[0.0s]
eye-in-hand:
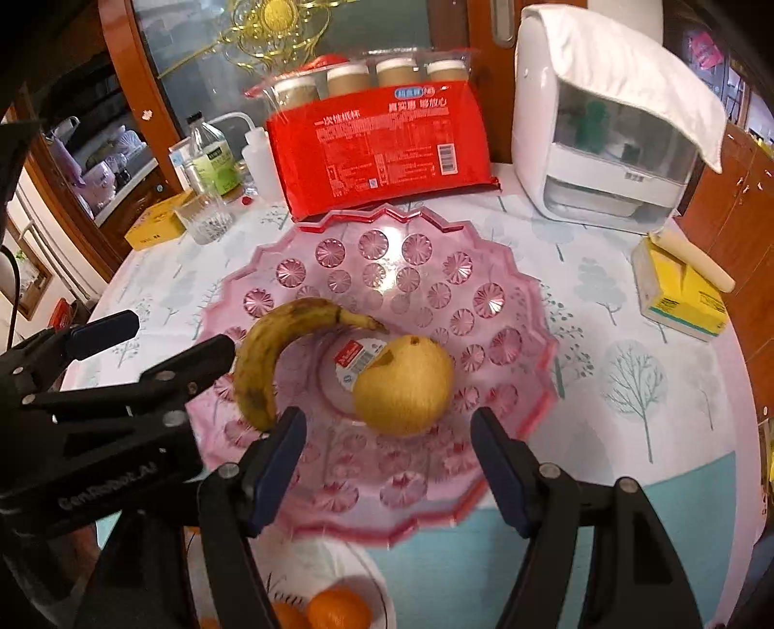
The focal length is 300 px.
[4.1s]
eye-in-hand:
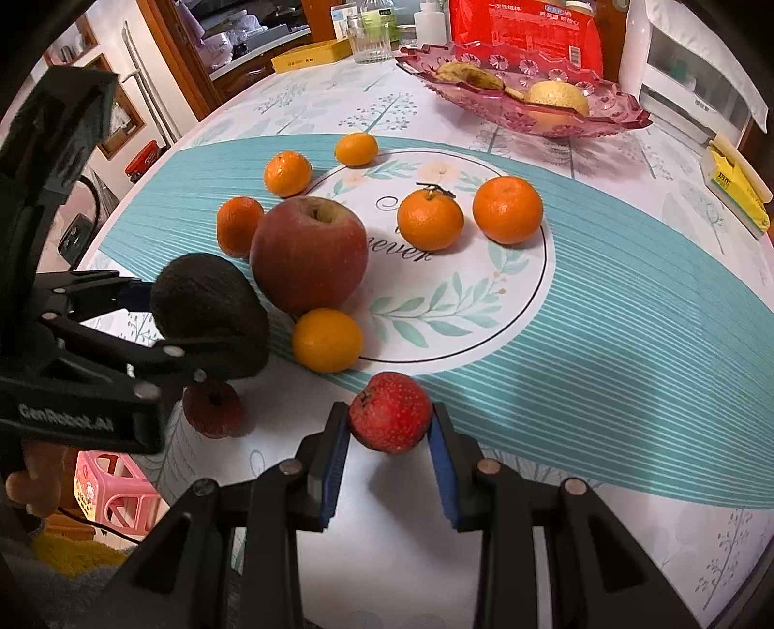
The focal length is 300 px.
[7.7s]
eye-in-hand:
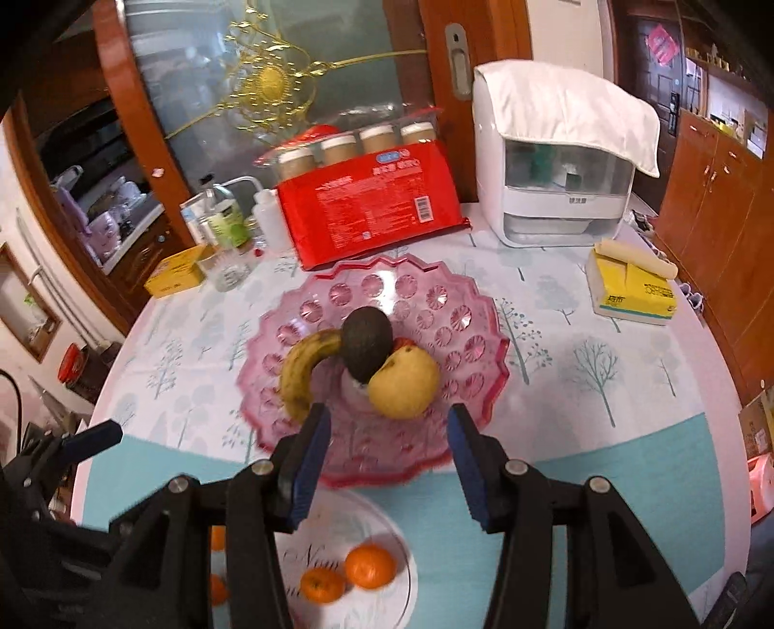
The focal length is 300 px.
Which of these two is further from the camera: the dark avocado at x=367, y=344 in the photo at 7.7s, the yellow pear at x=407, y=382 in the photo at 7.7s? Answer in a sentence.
Of the dark avocado at x=367, y=344 in the photo at 7.7s and the yellow pear at x=407, y=382 in the photo at 7.7s, the more remote from the camera is the dark avocado.
